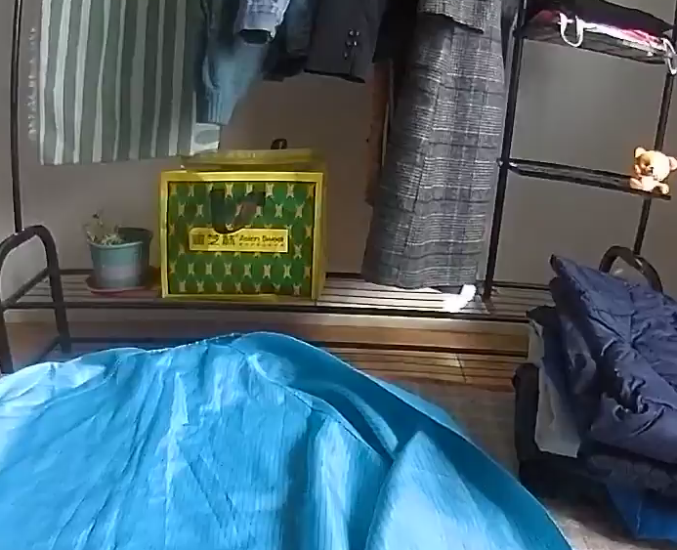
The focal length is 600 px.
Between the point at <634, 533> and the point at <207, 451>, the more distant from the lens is the point at <207, 451>.
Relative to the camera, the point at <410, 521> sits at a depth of 48.0 cm.
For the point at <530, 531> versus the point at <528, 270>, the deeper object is the point at <528, 270>.
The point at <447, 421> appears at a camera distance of 60.9 cm.
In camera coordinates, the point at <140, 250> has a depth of 137.0 cm.
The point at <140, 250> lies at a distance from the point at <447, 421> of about 98.0 cm.
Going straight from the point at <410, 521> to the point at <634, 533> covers 22.3 cm.
